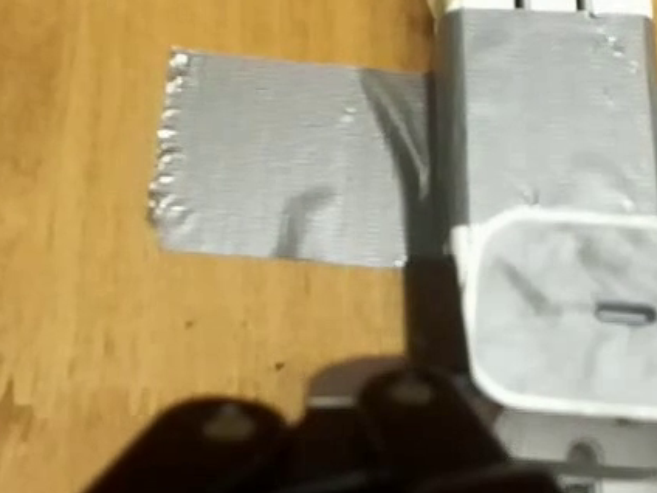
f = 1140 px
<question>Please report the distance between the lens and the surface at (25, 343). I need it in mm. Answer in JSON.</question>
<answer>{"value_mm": 243}</answer>
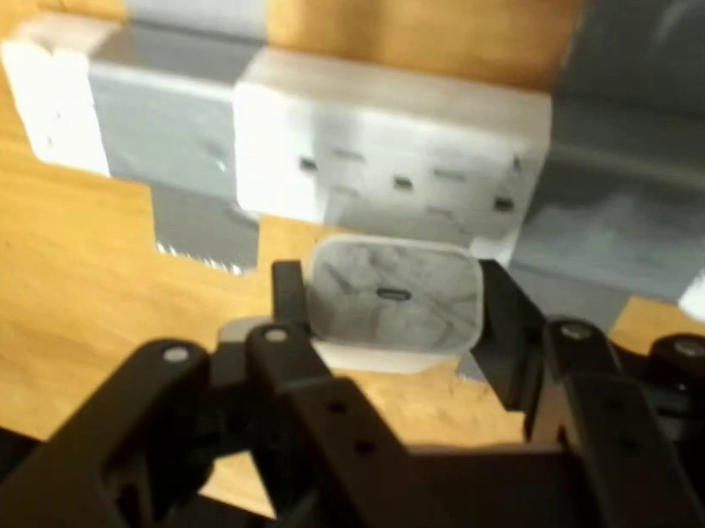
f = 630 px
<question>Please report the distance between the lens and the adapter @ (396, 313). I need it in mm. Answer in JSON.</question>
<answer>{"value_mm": 155}</answer>
